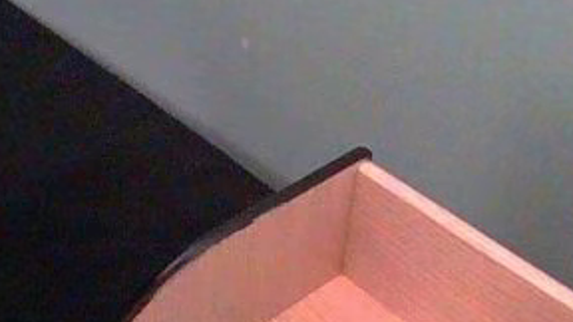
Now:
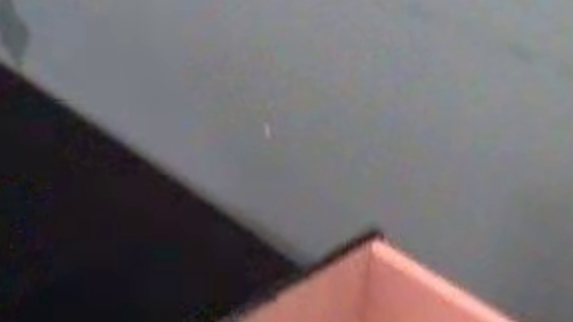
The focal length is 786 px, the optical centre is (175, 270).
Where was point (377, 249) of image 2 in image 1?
[365, 170]
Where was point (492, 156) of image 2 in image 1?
[491, 71]
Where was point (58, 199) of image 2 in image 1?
[16, 115]
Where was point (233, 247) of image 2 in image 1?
[203, 170]
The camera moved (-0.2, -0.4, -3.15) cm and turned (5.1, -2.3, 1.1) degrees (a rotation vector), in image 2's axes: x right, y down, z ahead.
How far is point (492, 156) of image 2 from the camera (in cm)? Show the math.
Match in image 1: (491, 71)
Lens distortion: small
With the camera's turn undone = (491, 71) rotated by (-5.1, 2.3, -1.1) degrees = (519, 135)
Shift in x = 519 - 492 = 27 px
Pixels from centre = 519 - 175 = 344 px
Depth = (focal length * move right - pixels from centre * move ahead) / shift = (786 * (-0.2) - 344 * (-3.15)) / 27 = (-157.2 - (-1083.6)) / 27 = 926.4 / 27 = 34.3 cm
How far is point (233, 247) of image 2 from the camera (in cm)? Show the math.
Match in image 1: (203, 170)
Lens distortion: small
With the camera's turn undone = (203, 170) rotated by (-5.1, 2.3, -1.1) degrees = (233, 240)
Shift in y = 240 - 247 = -7 px, too small to triangulate
Depth: about 52.0 cm
